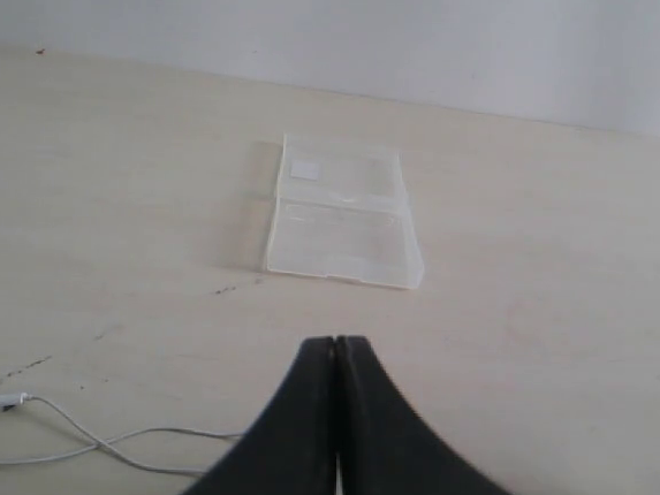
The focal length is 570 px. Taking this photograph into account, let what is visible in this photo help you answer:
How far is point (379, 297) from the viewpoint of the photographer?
0.395m

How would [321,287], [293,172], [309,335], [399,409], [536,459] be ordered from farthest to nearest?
[293,172] > [321,287] > [309,335] > [536,459] > [399,409]

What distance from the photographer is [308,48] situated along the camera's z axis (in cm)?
63.3

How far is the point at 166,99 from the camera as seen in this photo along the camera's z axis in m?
0.582

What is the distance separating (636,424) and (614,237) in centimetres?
21.0

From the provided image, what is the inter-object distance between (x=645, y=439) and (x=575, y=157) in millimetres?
372

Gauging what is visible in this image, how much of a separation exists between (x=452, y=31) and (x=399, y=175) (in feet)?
0.675

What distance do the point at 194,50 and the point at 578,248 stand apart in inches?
17.74

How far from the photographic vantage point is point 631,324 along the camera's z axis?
417mm

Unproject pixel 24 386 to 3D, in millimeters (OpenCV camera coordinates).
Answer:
(-157, 71, 298)

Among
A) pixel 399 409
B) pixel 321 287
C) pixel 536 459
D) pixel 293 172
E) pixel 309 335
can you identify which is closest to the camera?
pixel 399 409

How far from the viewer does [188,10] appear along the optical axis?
60.3 centimetres

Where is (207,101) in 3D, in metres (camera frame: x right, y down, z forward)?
(-0.129, -0.154, 0.593)

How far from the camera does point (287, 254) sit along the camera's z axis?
41.5cm

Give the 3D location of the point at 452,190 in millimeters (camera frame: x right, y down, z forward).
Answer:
(114, -53, 528)

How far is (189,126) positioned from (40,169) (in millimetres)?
146

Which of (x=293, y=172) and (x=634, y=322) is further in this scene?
(x=293, y=172)

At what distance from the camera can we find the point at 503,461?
0.310 meters

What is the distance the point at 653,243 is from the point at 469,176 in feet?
0.560

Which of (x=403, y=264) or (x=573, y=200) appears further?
(x=573, y=200)

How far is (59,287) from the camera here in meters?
0.354

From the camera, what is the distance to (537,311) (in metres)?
0.411

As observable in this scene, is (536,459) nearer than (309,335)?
Yes
